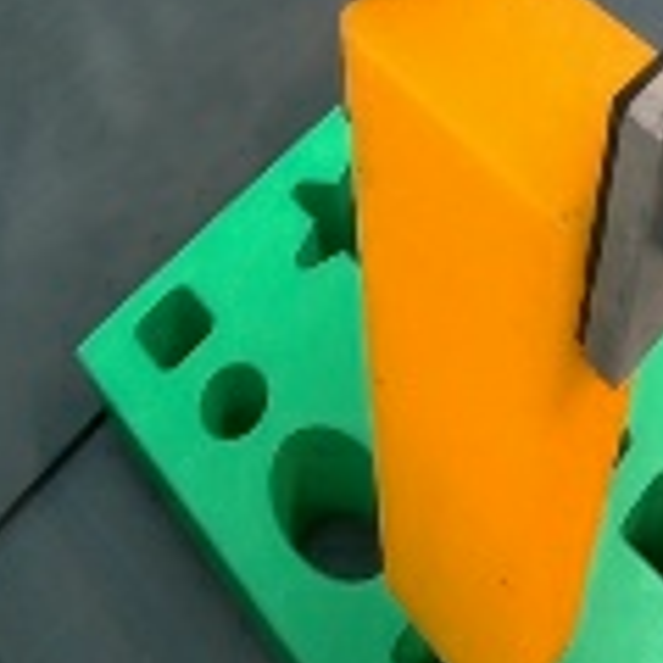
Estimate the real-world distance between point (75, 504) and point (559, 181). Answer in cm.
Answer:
31.2
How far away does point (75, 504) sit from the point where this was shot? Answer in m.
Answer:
0.388
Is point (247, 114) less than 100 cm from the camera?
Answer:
Yes.
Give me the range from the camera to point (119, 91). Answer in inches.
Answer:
16.1
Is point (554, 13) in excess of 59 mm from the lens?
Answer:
Yes.
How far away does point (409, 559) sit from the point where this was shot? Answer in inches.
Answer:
8.7
